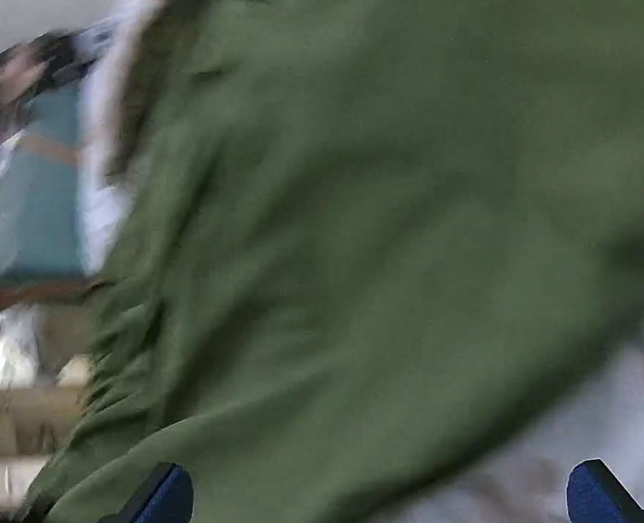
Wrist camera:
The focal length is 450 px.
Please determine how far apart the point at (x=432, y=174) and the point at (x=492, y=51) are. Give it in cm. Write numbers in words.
Five centimetres
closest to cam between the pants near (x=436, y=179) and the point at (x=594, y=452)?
The point at (x=594, y=452)
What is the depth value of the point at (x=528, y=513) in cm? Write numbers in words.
Eleven centimetres
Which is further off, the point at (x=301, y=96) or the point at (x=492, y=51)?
The point at (x=301, y=96)
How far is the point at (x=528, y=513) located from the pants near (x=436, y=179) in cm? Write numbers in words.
Twelve centimetres
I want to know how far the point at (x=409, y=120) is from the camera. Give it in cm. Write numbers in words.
Seventeen centimetres
